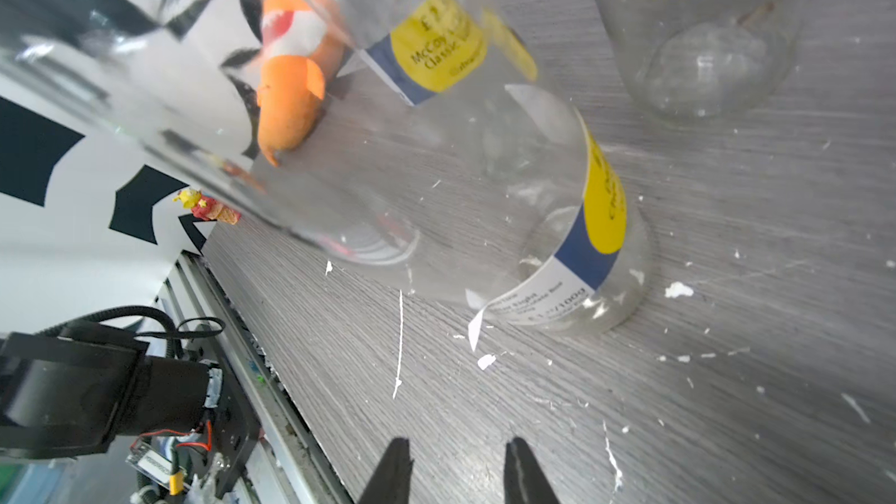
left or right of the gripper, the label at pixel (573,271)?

Right

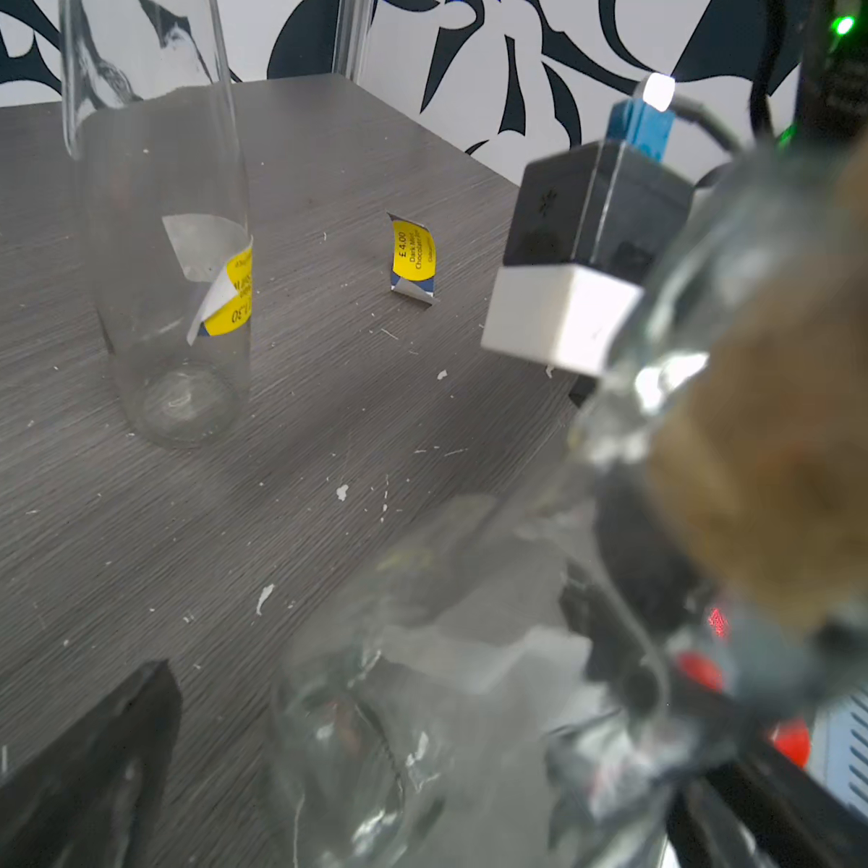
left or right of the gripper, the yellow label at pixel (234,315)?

Left

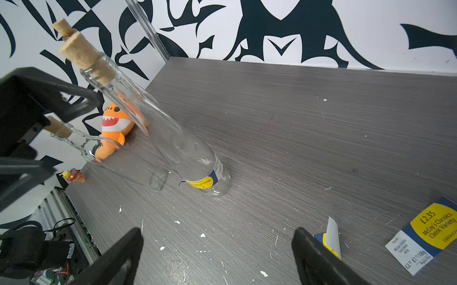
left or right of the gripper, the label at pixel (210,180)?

Left

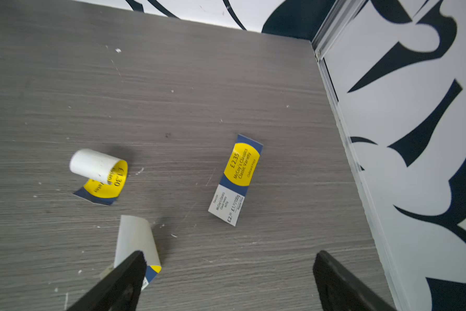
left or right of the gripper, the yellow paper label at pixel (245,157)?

Right

